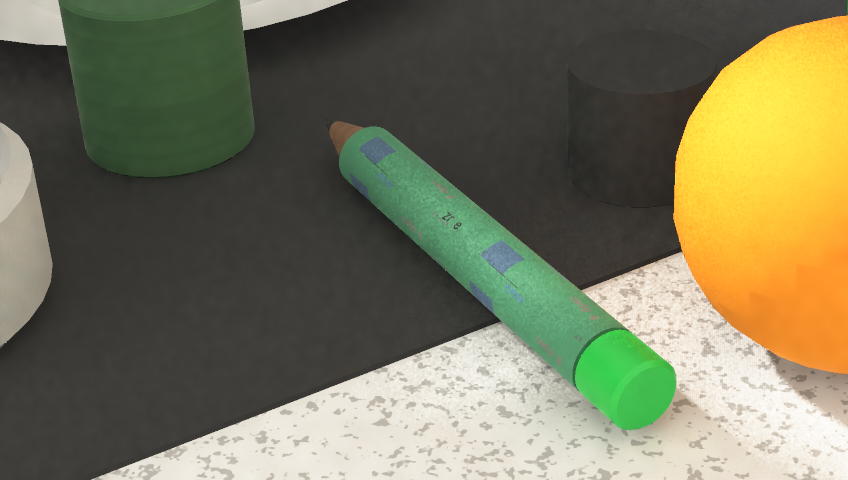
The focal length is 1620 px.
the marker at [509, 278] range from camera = 35 cm
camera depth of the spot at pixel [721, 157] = 32 cm
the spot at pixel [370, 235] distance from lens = 39 cm
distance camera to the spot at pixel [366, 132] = 41 cm
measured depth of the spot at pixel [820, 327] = 31 cm
